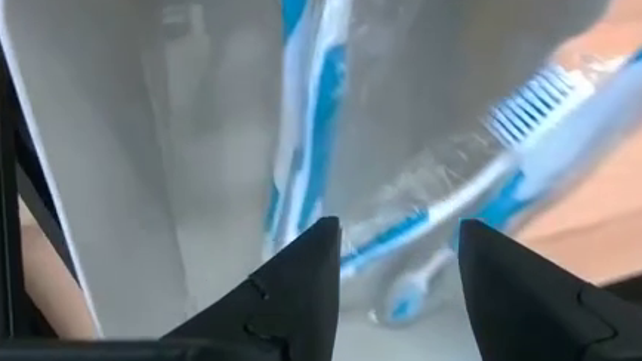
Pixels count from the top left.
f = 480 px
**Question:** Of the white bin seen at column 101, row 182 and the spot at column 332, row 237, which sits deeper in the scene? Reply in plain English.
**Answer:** I think the white bin seen at column 101, row 182.

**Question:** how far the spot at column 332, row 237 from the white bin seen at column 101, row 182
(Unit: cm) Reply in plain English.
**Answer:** Roughly 8.6 cm.

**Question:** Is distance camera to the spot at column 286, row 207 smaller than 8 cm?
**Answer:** nope

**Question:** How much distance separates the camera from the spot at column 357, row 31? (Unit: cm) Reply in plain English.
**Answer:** I'd estimate 11.2 cm.

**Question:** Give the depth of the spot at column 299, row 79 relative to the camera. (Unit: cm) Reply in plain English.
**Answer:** Roughly 12.0 cm from the viewpoint.

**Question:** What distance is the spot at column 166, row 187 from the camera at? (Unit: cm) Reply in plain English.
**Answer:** Approximately 21.3 cm.

